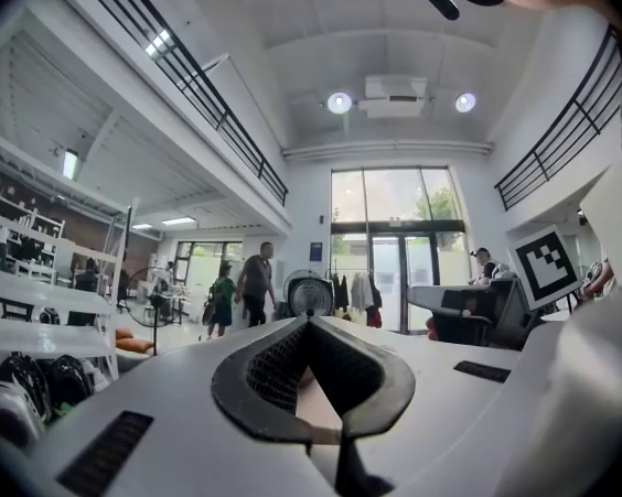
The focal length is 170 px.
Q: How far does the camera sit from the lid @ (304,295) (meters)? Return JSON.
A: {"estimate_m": 0.91}
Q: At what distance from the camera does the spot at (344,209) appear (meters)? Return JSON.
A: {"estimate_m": 4.29}
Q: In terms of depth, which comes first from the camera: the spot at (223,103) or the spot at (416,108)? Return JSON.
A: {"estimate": "spot at (223,103)"}
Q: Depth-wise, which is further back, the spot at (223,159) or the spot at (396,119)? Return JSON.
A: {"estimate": "spot at (396,119)"}
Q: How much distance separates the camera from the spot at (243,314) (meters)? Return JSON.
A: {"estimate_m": 3.57}
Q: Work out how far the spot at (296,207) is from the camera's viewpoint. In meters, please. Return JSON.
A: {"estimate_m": 4.35}
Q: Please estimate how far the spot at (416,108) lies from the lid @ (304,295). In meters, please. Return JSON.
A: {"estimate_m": 4.81}
